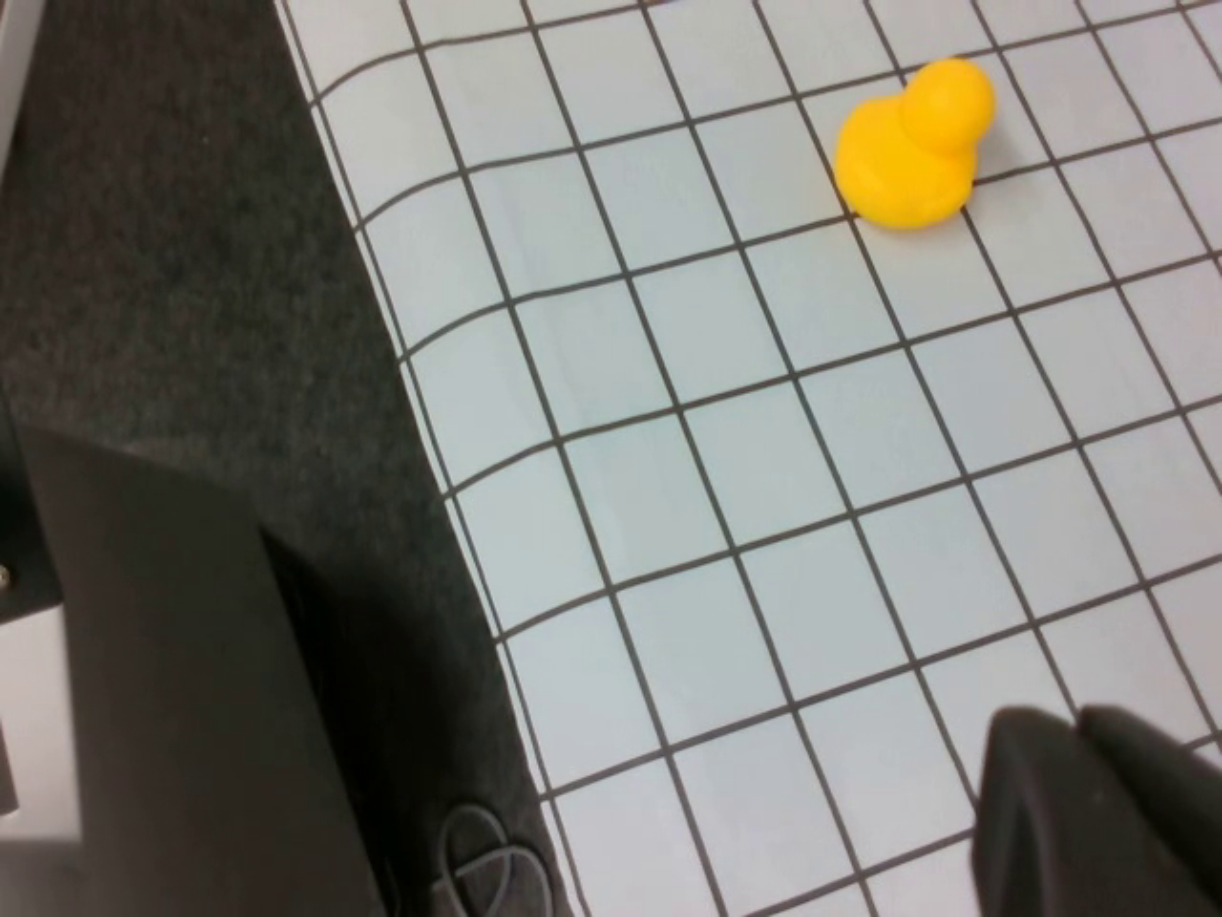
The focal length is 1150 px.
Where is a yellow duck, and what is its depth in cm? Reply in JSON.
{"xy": [917, 142], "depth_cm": 37.6}
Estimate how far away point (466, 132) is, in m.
0.384
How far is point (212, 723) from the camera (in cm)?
79.9
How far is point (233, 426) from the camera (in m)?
1.206
